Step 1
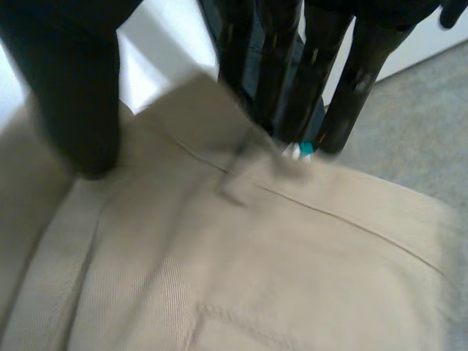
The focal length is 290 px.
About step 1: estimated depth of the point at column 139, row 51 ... 0.294 meters.
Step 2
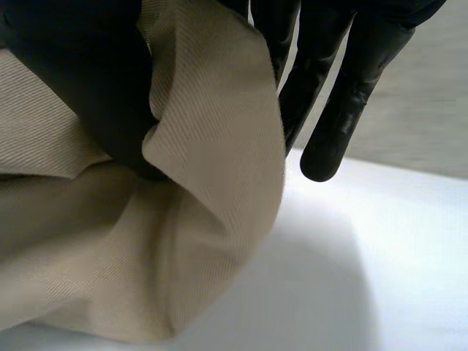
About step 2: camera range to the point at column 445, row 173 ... 0.453 meters.
